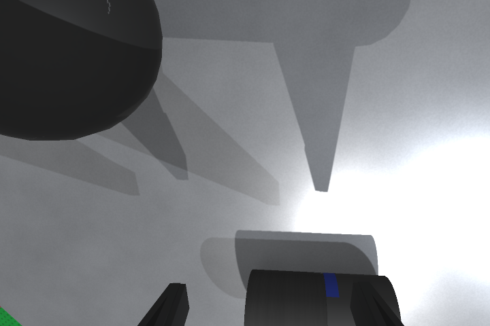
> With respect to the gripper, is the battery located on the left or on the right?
right
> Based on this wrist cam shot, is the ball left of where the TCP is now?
yes
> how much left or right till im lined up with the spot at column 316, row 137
0.8 in right
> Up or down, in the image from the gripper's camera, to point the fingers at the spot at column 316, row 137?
up
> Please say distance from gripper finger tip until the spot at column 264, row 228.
~1.7 in
